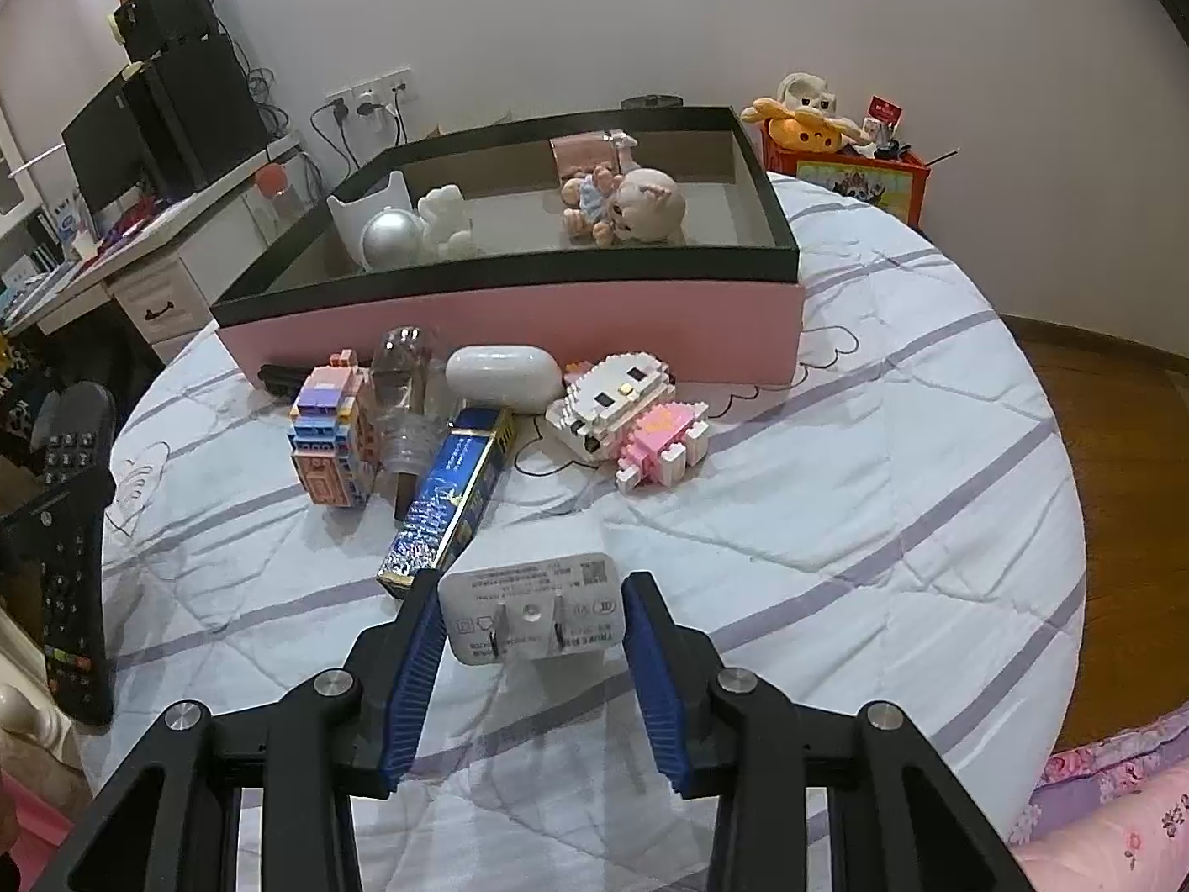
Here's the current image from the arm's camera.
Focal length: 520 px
Q: how long is the pastel brick-built block model at 332,435 actually, not in the image
A: 52 mm
Q: The silver ball at 393,234 and the pastel brick-built block model at 332,435: which of them is farther from the lens?
A: the silver ball
Q: What distance is there between the pastel brick-built block model at 332,435 and the silver ball at 393,234?
A: 153 mm
